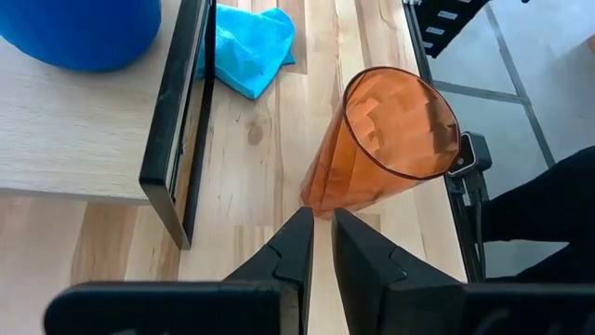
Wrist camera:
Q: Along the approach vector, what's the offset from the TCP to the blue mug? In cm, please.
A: 6.3
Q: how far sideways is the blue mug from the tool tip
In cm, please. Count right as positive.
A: -11.6
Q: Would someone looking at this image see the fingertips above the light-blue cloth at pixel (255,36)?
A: no
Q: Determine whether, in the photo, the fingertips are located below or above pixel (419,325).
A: above
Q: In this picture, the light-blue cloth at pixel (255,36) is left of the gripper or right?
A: left
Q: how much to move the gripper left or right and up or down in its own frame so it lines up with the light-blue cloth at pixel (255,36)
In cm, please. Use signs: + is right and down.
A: -7.0, -8.6
